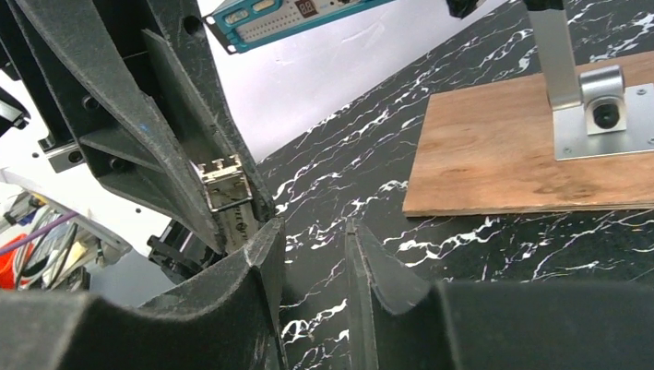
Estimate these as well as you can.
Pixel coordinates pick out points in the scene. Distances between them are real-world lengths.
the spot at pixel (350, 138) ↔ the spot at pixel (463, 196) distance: 0.254 metres
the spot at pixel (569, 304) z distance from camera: 0.033 metres
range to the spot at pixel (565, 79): 0.387 metres
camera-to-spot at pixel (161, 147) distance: 0.140 metres
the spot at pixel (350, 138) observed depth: 0.668 metres
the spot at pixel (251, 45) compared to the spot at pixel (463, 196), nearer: the spot at pixel (251, 45)
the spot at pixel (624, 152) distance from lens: 0.395 metres
